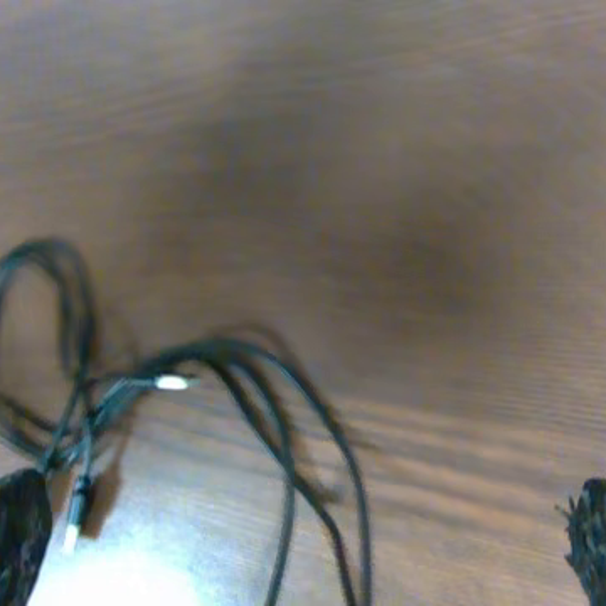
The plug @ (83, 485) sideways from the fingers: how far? 116 millimeters left.
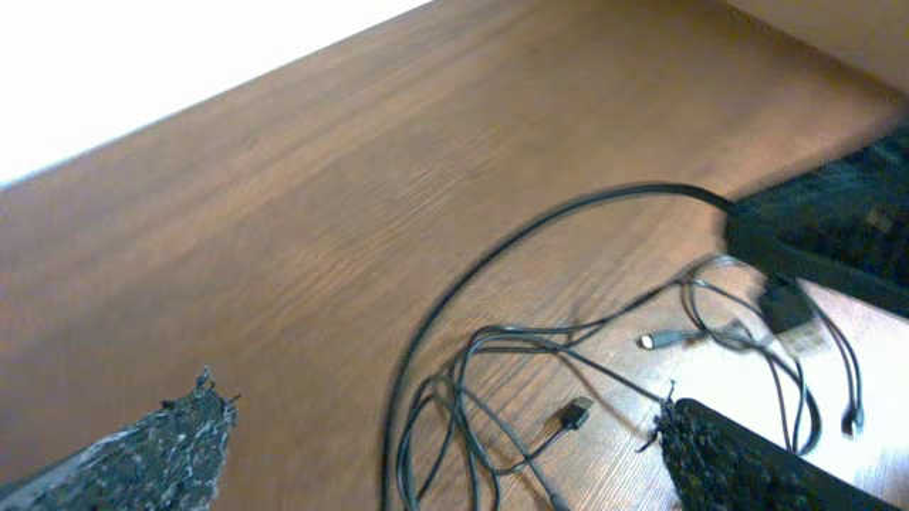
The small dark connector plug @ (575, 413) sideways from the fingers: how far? 87 millimeters right.
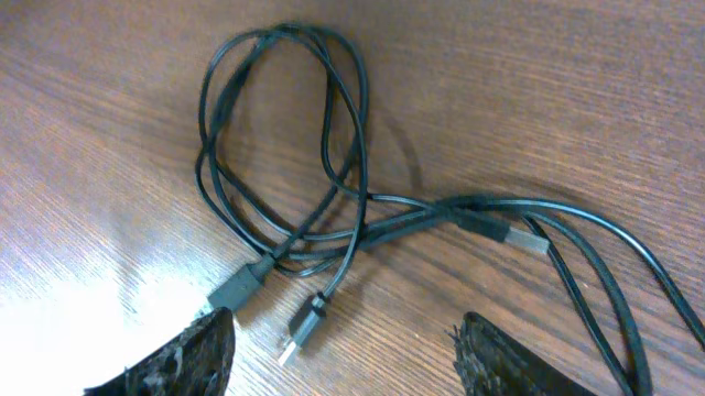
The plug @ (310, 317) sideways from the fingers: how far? 16 millimeters left.
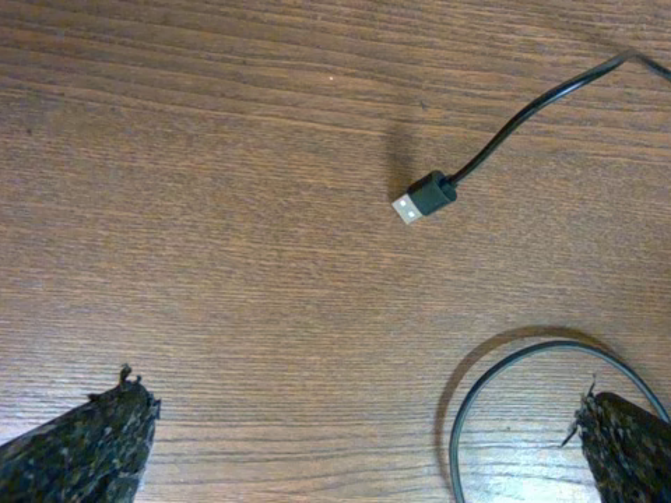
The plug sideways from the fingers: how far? 21 millimeters right.
